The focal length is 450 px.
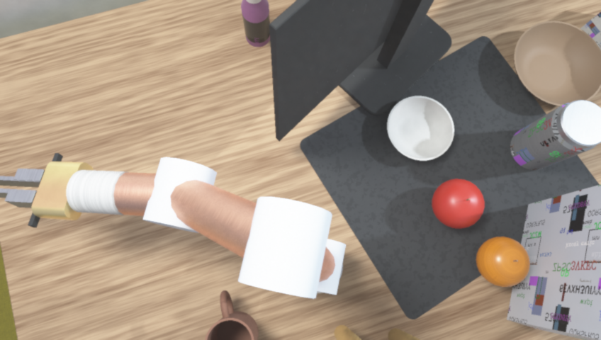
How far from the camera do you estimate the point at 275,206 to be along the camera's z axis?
0.362 metres

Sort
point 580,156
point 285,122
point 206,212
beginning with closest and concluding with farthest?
point 206,212, point 285,122, point 580,156

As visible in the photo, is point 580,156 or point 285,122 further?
point 580,156

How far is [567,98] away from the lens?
0.808 metres

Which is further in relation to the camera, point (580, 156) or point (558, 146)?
point (580, 156)

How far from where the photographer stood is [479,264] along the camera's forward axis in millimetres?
714

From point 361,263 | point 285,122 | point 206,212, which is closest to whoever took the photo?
point 206,212

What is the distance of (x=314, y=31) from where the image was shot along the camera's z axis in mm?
459

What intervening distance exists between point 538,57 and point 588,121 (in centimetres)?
23.1

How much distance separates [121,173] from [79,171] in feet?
0.191

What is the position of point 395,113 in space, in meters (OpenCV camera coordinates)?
(0.167, -0.099, 0.786)

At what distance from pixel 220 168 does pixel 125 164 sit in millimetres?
161

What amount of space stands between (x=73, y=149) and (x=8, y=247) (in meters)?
0.186

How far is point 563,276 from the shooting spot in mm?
619

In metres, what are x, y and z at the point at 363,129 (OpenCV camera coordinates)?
(0.113, -0.071, 0.797)

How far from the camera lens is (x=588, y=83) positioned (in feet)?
2.650

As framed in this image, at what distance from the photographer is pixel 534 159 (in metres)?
0.742

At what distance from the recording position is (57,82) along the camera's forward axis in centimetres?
79.7

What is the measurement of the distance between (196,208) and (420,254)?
0.445 meters

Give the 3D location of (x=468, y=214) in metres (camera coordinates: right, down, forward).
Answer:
(0.261, 0.070, 0.700)

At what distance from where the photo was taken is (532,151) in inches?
28.88

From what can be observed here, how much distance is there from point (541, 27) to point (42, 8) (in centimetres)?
91.5

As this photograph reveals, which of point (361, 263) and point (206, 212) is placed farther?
point (361, 263)
